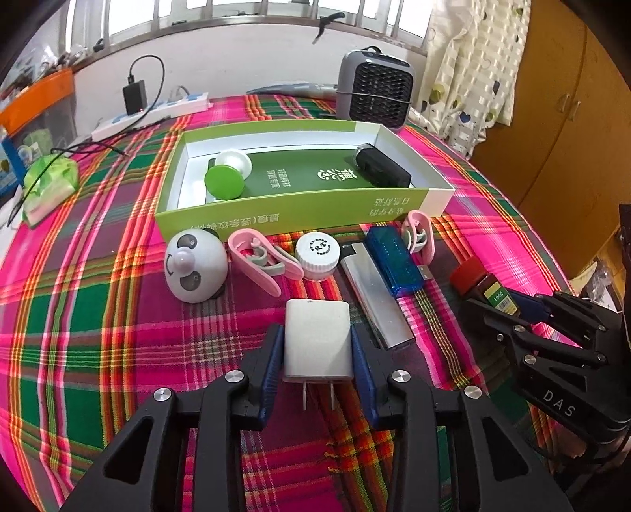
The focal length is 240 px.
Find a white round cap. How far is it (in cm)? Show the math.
Location: (316, 249)
Edge pixels: (309, 232), (328, 275)
Apparent size = sqrt((328 - 309)^2 + (275 - 232)^2) = 47 px
True size ≈ 2.9 cm
Depth = focal length * true size / apparent size = 240 * 2.9 / 47 = 14.8 cm
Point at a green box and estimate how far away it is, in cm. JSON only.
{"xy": [299, 217], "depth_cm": 16.2}
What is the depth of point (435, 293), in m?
0.157
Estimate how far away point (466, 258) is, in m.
0.184
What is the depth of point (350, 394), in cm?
11.1
